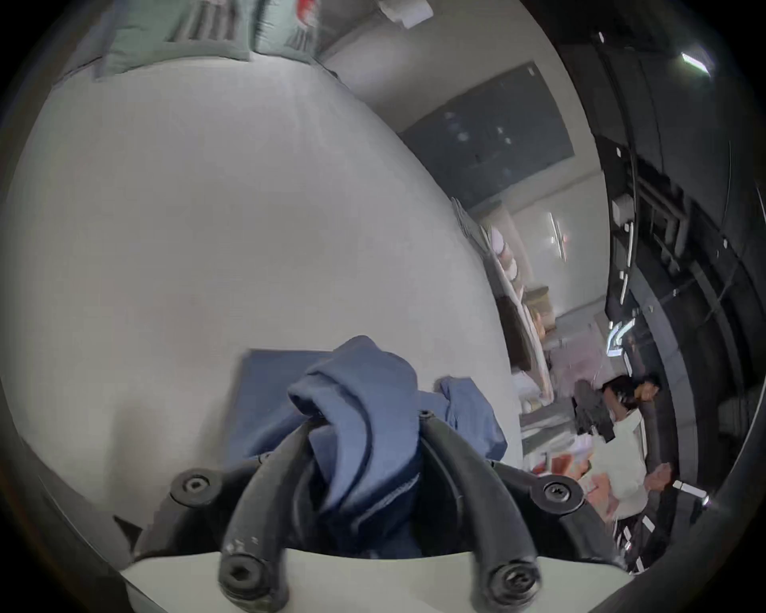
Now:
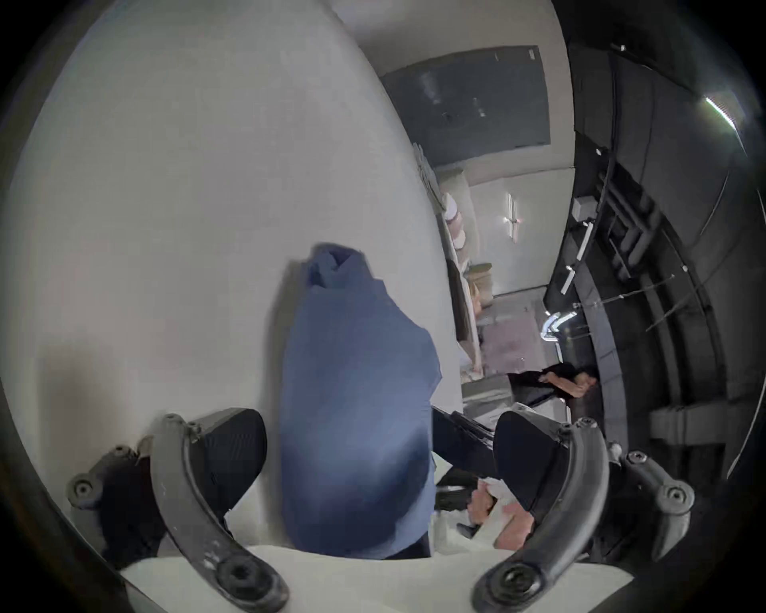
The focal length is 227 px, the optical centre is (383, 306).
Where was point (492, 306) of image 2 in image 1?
[556, 328]
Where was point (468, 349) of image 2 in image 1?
[535, 376]
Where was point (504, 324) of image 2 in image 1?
[571, 344]
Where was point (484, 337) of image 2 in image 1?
[553, 361]
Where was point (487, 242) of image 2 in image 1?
[539, 265]
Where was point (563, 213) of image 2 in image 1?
[604, 219]
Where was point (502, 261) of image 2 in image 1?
[557, 282]
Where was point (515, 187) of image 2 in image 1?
[554, 206]
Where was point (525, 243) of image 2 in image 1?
[575, 259]
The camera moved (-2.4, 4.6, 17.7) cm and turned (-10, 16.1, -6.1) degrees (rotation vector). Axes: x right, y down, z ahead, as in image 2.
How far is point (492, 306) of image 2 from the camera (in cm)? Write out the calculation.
Match in image 1: (556, 328)
Lens distortion: too large to triangulate
Depth by eye ≈ 602.0 cm
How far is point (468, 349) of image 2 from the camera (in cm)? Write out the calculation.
Match in image 1: (535, 376)
Lens distortion: too large to triangulate
Depth by eye ≈ 244.0 cm
